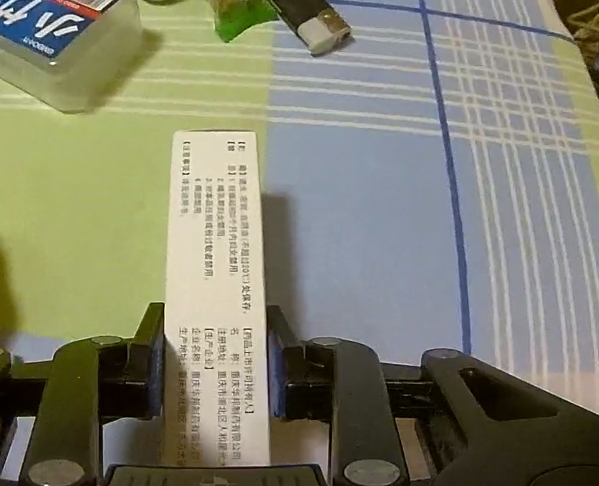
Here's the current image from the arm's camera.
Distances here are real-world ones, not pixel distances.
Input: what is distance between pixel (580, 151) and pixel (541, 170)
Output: As the crow flies, pixel (580, 151) to pixel (541, 170) is 2.8 centimetres.
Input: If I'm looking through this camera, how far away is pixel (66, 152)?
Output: Looking through the camera, pixel (66, 152) is about 20.3 centimetres away.
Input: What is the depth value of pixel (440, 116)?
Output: From the look of it, pixel (440, 116) is 22.5 centimetres from the camera.
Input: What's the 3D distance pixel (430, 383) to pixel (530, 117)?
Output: The distance from pixel (430, 383) to pixel (530, 117) is 18.3 centimetres.
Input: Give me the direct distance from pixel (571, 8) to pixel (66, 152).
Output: Pixel (66, 152) lies at a distance from pixel (571, 8) of about 85.0 centimetres.
